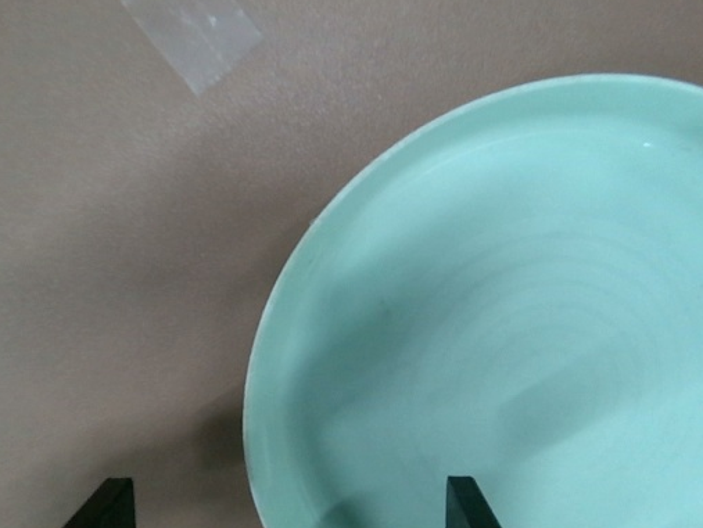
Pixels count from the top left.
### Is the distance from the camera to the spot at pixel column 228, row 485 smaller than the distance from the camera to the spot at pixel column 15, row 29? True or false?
false

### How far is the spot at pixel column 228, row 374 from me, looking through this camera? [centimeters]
As far as I can tell, the spot at pixel column 228, row 374 is 15.0 cm from the camera.

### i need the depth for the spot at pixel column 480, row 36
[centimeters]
In camera coordinates, the spot at pixel column 480, row 36 has a depth of 14.3 cm.

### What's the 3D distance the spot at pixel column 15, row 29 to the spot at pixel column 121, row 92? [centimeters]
The spot at pixel column 15, row 29 and the spot at pixel column 121, row 92 sit about 2.8 cm from each other.

